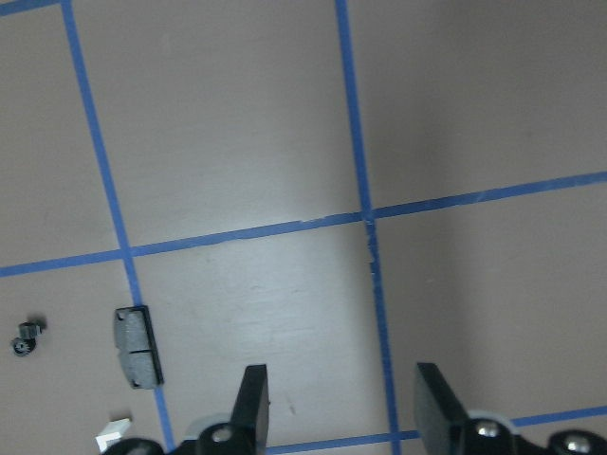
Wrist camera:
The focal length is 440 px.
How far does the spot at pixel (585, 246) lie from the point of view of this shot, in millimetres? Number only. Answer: 412
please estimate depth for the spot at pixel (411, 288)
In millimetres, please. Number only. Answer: 429
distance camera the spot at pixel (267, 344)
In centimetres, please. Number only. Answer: 44.8
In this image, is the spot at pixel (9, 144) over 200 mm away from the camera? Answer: Yes.
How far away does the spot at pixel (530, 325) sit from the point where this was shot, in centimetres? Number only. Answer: 43.1
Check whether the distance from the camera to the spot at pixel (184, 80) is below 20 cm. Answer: No.
